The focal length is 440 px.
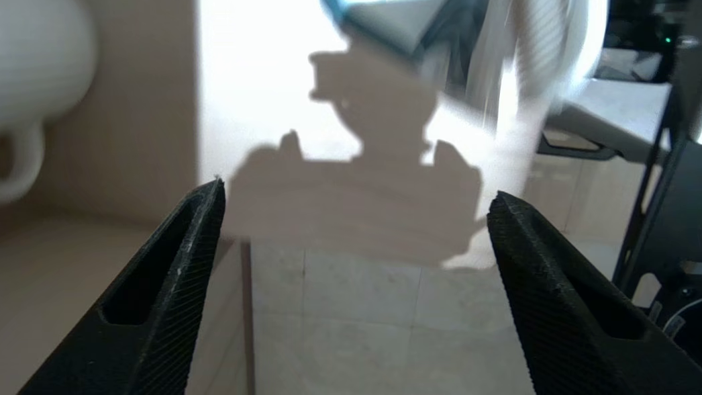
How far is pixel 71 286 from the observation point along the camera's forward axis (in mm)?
218

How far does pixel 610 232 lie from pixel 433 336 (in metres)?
0.528

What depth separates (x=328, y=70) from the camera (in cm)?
24.8

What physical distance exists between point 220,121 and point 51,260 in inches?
5.02

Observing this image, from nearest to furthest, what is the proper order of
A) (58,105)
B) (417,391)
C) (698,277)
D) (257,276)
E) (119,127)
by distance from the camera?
(58,105) < (119,127) < (698,277) < (257,276) < (417,391)

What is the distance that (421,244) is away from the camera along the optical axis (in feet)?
0.932

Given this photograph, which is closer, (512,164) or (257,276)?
(512,164)

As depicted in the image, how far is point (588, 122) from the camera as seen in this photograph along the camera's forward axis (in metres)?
0.759

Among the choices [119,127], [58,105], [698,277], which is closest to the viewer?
[58,105]

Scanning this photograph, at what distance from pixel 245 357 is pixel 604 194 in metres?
1.032

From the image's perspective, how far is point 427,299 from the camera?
1.196m

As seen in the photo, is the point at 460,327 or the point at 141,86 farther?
the point at 460,327

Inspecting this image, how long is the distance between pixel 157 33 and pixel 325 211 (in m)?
0.144

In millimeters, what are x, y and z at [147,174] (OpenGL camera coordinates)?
(-133, 15, -274)

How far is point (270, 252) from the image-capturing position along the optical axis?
3.815 feet

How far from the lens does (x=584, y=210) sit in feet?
3.535

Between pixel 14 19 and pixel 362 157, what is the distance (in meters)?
0.187

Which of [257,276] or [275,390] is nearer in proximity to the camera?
[257,276]

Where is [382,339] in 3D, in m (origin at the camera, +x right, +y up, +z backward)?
(0.089, -0.412, -1.255)

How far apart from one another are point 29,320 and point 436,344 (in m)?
1.190

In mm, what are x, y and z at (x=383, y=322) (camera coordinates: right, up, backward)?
(89, -356, -1231)

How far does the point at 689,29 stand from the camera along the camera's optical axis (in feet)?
1.189

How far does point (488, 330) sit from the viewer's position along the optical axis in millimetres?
1229
